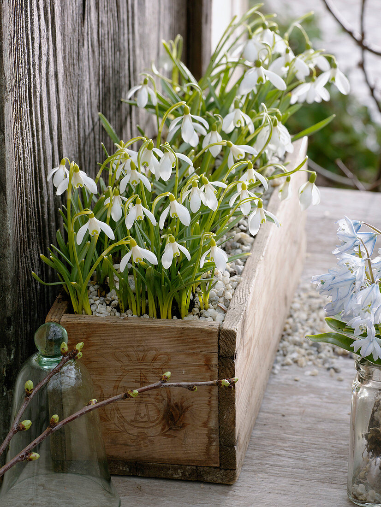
Query: Please work out how wide the weathered wooden crate is. I need it in m. Format: JSON
Result: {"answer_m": 0.215}
Query: What width must the gripper clear to close on the narrow green leaf at 314,127? I need it in m. Format: JSON
Result: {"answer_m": 0.008}
Query: Exceeds 0.2 m in width: the wooden plank at 145,366? Format: JSON
Result: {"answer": false}
Query: Measured side to side, is the snowdrop flower at 259,79 larger than 0.07 m? Format: JSON
Result: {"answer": false}
Query: Please compute the straight-line distance between the snowdrop flower at 259,79 and the wooden plank at 145,366. I need it in m. Format: JSON
Result: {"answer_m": 0.327}
Query: Can you tell me which is farther away, the narrow green leaf at 314,127 or the wooden plank at 145,366? Format: JSON
Result: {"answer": "narrow green leaf"}
